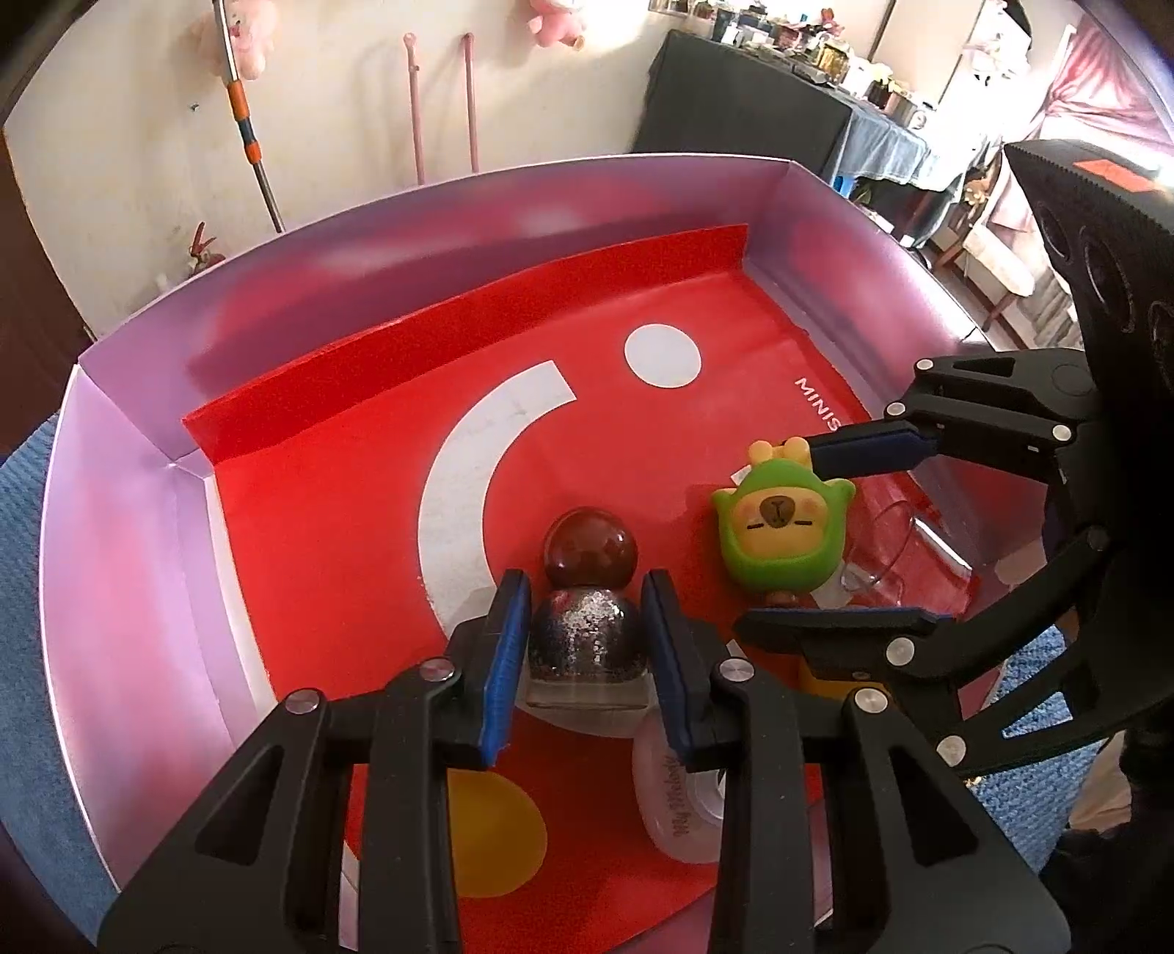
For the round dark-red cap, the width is 2.5 cm.
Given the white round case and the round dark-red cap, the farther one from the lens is the round dark-red cap.
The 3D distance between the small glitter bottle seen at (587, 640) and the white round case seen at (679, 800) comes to 4.7 cm.
